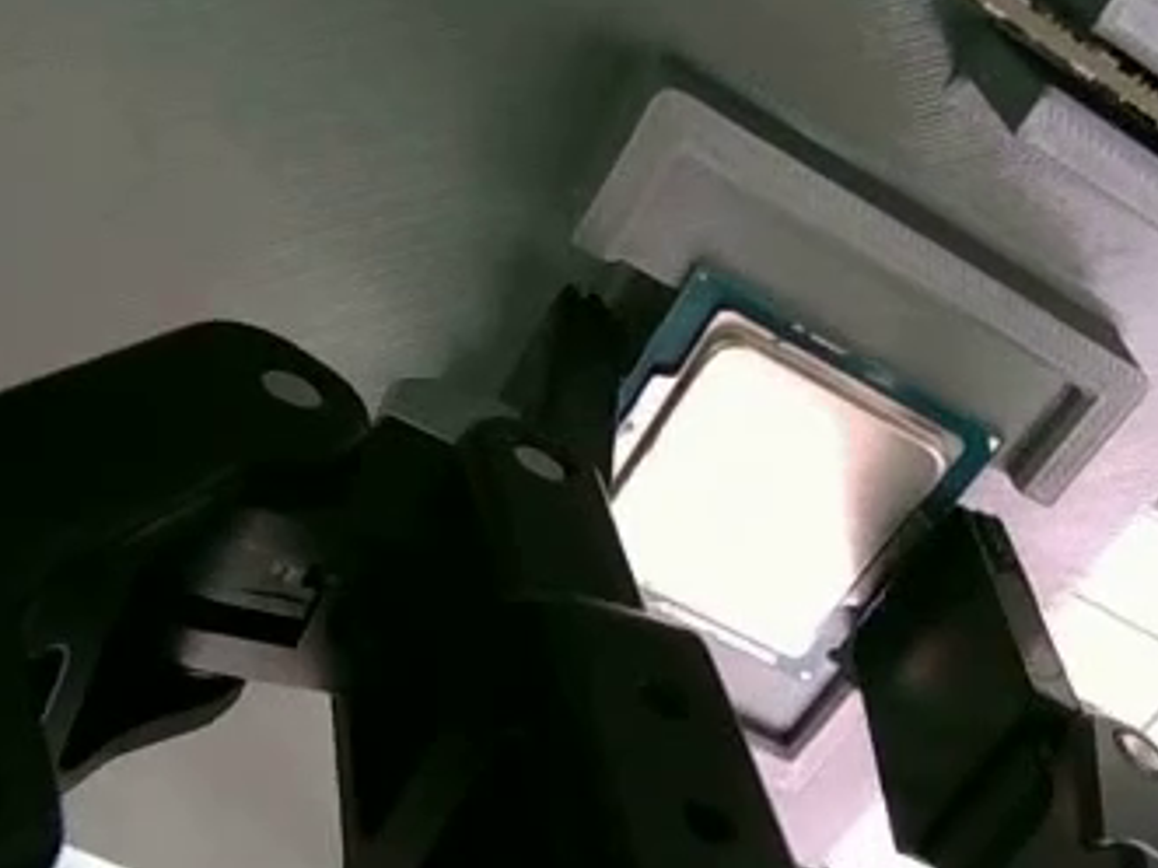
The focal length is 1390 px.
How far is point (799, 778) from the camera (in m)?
0.171
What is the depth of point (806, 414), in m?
0.139
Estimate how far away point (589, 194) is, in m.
0.143
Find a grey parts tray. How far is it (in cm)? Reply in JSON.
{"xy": [711, 187], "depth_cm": 13.1}
